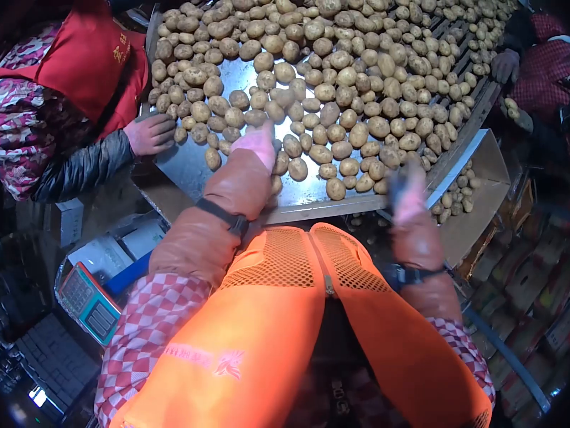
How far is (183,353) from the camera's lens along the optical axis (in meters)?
0.137

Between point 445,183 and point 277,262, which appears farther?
point 445,183

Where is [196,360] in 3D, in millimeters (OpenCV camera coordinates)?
(-69, 117, 135)

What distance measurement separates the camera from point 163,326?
17.2 centimetres

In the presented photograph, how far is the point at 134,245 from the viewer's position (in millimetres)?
794

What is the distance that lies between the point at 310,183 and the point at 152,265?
0.391 m

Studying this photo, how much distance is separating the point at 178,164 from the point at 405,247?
56.9 cm

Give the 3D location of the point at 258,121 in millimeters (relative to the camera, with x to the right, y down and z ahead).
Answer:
(-60, -206, 460)

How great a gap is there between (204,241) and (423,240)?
14.65 inches

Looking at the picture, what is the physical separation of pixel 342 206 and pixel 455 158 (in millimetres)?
340

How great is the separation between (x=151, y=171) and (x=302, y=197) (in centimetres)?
67.8

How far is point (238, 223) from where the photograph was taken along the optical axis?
0.360 meters

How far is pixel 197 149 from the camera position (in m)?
0.519

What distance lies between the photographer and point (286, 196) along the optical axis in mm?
536

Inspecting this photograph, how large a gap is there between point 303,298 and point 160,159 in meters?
0.531

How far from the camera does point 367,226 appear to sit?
1268mm

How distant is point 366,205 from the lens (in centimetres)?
48.3

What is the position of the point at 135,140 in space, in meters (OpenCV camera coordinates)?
(-0.347, -0.169, 0.401)

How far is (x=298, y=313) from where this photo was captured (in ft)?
0.638
